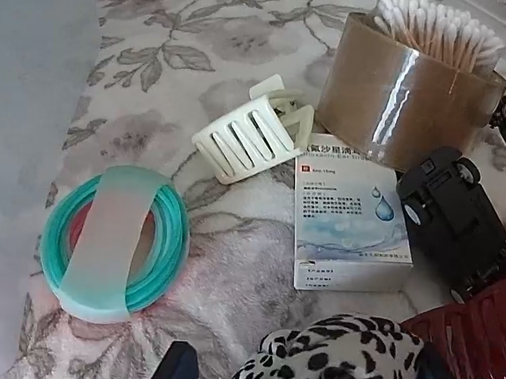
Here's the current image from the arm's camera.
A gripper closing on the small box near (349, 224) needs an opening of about 0.041 m.
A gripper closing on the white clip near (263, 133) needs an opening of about 0.029 m.
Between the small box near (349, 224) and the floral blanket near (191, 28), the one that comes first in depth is the small box.
